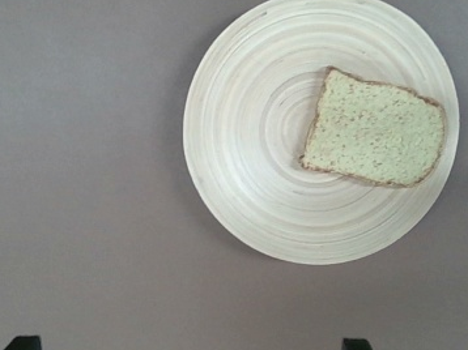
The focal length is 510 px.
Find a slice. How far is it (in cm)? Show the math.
Location: (378, 132)
Edges: (316, 116), (440, 152)
Apparent size = √((440 − 316)² + (152 − 116)²) = 129 px
Actual size ≈ 14.0 cm
Distance from the camera = focal length × actual size / apparent size = 510 × 14.0 / 129 = 55.3 cm
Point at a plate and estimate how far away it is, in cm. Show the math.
Location: (250, 109)
Edges: (183, 127), (458, 127)
Apparent size = 458 − 183 = 275 px
Actual size ≈ 30.0 cm
Distance from the camera = focal length × actual size / apparent size = 510 × 30.0 / 275 = 55.6 cm
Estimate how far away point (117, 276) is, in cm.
62.5
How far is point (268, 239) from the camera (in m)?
0.586
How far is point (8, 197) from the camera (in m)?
0.610
